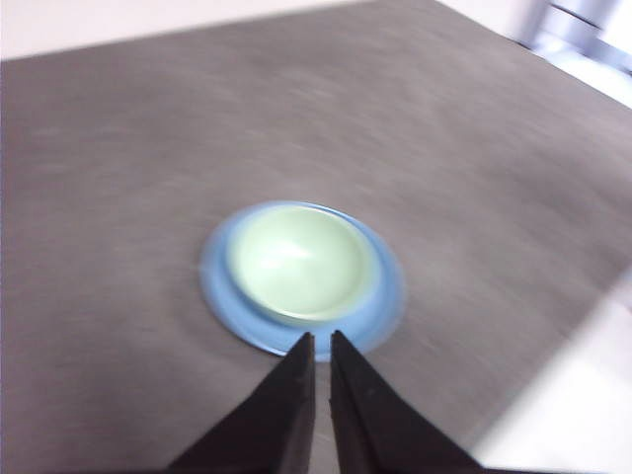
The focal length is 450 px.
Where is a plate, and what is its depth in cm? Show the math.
Position in the image: (225, 301)
Edge pixels: (201, 264), (402, 296)
Apparent span = sqrt((402 - 201)^2 + (296 - 264)^2) = 204 px
Physical span ≈ 22.1 cm
Depth = focal length * physical span / apparent span = 450 * 22.1 / 204 = 48.8 cm
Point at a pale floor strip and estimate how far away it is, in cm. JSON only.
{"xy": [583, 396], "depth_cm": 44.6}
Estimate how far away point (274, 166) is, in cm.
61.3
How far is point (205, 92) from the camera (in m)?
0.71
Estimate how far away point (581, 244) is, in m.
0.60
